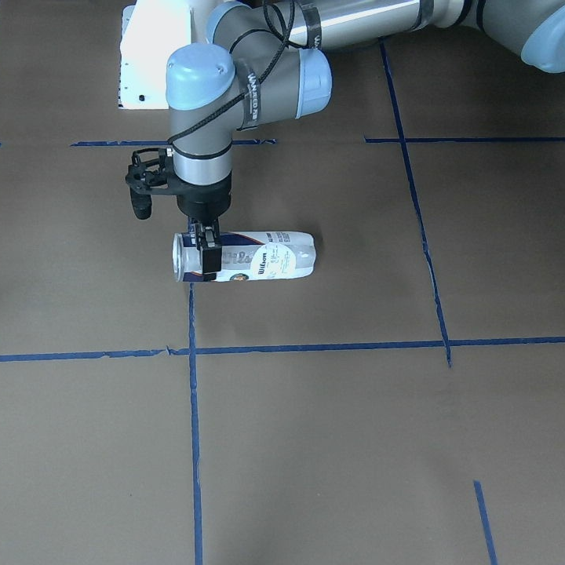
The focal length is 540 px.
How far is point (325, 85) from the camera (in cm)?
63.5
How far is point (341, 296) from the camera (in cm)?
88.3
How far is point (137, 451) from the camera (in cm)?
77.1
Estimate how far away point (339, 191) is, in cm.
96.8
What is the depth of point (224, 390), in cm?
81.3
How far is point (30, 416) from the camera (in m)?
0.783
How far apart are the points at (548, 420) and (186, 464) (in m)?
0.543
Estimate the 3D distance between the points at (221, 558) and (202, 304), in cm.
36.4
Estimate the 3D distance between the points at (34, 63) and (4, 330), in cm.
55.3
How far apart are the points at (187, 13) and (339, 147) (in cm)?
35.4
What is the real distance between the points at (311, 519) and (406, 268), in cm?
42.9
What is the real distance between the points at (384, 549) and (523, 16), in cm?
72.0
